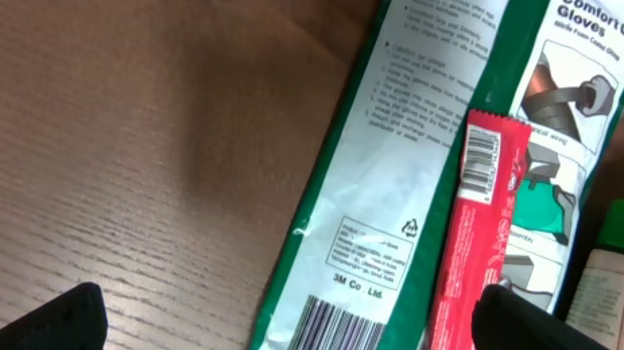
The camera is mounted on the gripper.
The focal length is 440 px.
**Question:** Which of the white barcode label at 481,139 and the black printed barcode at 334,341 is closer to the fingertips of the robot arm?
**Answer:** black printed barcode

